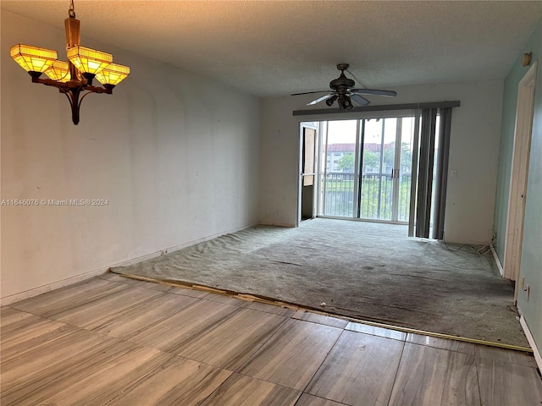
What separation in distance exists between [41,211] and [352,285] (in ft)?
9.64

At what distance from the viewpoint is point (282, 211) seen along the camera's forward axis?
21.7 ft

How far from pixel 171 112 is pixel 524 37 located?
12.5 feet

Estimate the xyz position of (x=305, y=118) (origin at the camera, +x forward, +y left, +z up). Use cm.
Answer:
(625, -60, 148)

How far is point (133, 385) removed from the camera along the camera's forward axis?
76.7 inches

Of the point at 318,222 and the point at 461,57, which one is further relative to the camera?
the point at 318,222

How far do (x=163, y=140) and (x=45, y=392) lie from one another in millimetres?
3102

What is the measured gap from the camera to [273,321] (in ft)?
8.90

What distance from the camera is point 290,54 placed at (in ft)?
12.6

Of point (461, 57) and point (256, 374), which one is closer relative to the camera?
point (256, 374)

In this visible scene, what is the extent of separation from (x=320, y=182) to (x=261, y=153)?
5.44 feet

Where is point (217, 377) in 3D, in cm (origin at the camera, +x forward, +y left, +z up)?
(202, 31, -99)

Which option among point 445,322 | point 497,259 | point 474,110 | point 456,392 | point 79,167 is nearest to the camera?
point 456,392

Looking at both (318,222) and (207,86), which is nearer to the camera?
(207,86)

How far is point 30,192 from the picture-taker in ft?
10.1

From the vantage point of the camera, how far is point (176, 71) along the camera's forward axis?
4535mm

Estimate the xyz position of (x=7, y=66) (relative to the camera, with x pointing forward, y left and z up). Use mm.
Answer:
(2861, 2120, 1099)

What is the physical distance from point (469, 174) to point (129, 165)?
465cm

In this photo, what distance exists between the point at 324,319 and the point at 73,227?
2.52 m

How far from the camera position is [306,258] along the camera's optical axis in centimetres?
440

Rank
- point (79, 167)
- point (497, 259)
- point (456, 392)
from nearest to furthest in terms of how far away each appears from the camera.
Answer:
point (456, 392) → point (79, 167) → point (497, 259)

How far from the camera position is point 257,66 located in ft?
14.3

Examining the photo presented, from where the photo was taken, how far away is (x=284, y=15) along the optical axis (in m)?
2.84
